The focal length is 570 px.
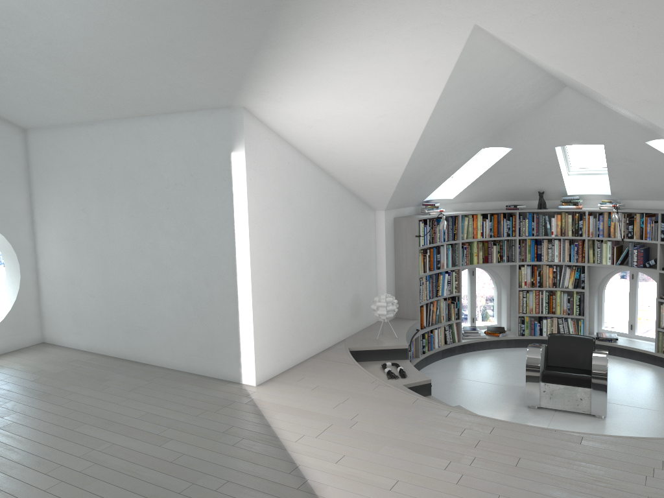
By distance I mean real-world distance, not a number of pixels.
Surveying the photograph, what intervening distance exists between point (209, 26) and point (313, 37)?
0.74 meters

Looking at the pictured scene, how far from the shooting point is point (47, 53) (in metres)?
4.86

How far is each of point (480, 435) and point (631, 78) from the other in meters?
2.72

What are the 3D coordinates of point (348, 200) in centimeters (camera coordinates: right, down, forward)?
(20, -37, 689)

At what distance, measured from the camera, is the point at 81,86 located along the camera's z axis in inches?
212

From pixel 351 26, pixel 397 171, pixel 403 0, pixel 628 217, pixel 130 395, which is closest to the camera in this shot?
pixel 403 0

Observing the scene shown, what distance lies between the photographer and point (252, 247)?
5.35m

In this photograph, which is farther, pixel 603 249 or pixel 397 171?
pixel 603 249

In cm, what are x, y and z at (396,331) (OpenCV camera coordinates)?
(80, 124, 714)

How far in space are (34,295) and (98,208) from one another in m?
1.64

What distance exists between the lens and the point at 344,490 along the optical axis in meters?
3.63

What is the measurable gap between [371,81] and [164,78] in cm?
184

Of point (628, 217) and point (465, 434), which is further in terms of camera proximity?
point (628, 217)

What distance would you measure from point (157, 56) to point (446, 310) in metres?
5.34

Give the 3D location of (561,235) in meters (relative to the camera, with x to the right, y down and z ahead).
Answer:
(3.32, 0.06, 8.32)

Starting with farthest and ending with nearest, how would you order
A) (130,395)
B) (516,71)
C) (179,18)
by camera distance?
(130,395) → (516,71) → (179,18)

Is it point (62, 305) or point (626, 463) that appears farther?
point (62, 305)

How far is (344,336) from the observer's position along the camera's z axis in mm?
6896

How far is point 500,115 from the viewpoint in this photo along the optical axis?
6007 millimetres

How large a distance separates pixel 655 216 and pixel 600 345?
76.6 inches

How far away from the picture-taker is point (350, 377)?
5.60 meters

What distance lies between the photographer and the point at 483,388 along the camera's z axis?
23.1 feet

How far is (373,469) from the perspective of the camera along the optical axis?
387 centimetres
